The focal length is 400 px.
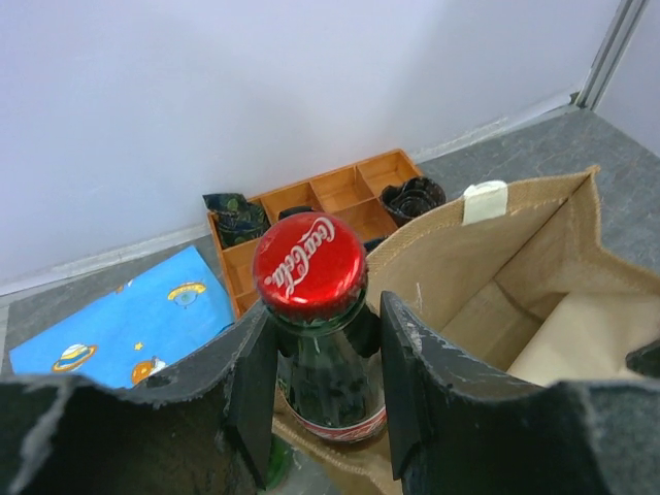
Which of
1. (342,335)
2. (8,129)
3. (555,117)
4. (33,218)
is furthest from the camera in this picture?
(555,117)

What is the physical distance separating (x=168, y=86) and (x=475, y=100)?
506 mm

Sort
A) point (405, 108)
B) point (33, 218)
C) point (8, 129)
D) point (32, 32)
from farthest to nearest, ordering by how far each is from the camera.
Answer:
1. point (405, 108)
2. point (33, 218)
3. point (8, 129)
4. point (32, 32)

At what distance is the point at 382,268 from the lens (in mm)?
334

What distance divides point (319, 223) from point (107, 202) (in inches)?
22.42

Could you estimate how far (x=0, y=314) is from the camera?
0.608m

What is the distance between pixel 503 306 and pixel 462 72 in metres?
0.382

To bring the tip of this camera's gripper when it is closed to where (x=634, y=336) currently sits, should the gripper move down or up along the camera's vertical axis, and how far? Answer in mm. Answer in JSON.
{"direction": "down", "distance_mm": 58}

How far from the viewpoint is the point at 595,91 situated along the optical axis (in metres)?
0.804

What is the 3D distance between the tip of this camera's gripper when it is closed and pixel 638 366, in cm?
30.6

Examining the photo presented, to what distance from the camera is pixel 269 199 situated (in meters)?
0.654

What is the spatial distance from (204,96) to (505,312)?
0.482 meters

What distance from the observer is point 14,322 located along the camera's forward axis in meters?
0.594

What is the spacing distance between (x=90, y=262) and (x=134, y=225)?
10.1cm

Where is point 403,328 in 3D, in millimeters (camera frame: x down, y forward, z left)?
(20, 101, -17)

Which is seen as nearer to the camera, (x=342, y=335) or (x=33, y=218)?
(x=342, y=335)

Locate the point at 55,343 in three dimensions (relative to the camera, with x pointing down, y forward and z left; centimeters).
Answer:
(13.5, 55.4, 39.2)

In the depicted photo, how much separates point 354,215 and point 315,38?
25.5cm

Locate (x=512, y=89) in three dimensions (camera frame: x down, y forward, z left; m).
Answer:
(-0.287, 0.728, -0.320)

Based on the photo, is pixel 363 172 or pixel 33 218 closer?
pixel 33 218

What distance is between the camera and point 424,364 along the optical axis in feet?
0.265

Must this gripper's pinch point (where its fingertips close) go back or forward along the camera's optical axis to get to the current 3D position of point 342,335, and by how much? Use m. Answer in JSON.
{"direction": "back", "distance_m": 0.030}

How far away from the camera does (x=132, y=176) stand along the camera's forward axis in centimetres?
56.1

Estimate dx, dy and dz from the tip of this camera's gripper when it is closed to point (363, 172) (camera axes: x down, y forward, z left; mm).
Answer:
(-147, 547, -49)

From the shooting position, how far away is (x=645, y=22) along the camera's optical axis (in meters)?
0.690

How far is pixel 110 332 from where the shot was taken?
559mm

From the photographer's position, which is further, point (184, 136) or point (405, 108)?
point (405, 108)
